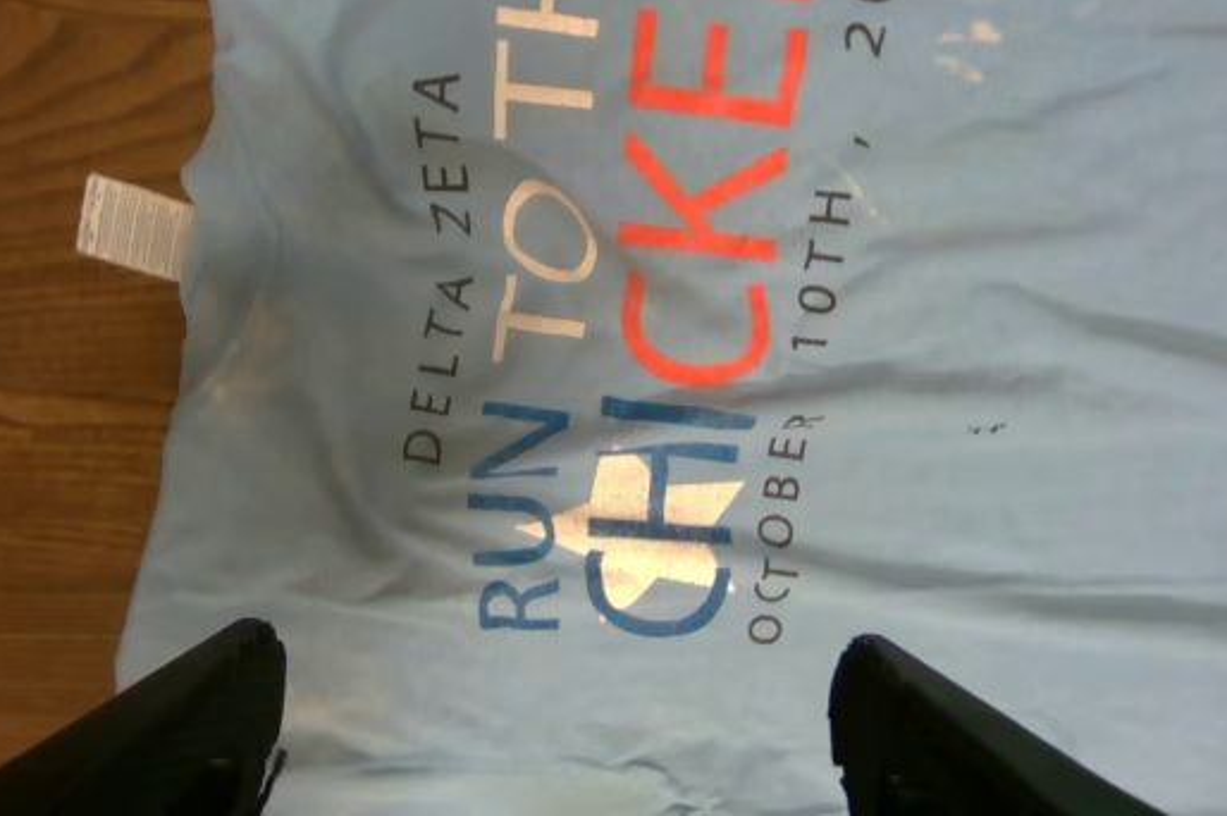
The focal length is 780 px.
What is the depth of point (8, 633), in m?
0.294
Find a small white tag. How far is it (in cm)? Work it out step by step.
Location: (134, 227)
Edges: (82, 212), (187, 244)
Size in the image = sqrt((187 - 82)^2 + (244 - 212)^2) = 110 px
Real size: about 3.4 cm
Depth = focal length * real size / size in the image = 780 * 3.4 / 110 = 24.1 cm
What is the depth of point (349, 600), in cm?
30.1
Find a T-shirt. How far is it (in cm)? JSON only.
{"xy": [755, 280], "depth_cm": 27.7}
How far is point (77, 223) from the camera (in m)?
0.253
